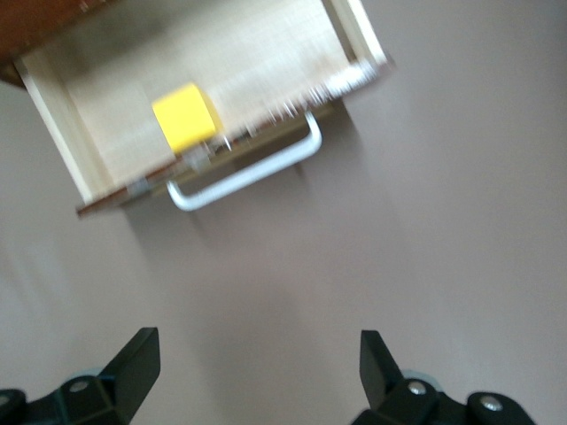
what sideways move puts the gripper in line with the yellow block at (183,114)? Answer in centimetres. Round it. left by 8 cm
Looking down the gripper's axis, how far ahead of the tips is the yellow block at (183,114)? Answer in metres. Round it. 0.18 m
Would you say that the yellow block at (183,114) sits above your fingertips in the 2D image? yes
